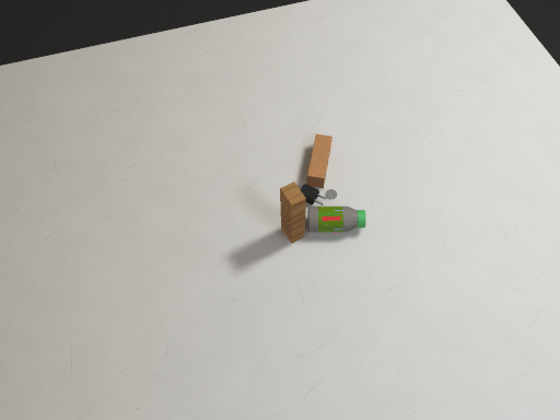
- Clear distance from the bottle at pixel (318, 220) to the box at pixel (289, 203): 0.007m
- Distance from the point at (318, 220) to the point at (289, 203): 0.095m
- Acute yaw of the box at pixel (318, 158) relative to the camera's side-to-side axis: 79°
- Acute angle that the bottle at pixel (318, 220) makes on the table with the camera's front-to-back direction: 88°
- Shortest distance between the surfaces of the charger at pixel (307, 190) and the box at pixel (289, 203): 0.041m
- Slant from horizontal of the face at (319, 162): 1°
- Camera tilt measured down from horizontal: 60°
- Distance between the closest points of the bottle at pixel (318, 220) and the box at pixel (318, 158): 0.052m
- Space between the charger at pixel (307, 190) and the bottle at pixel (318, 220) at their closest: 0.015m
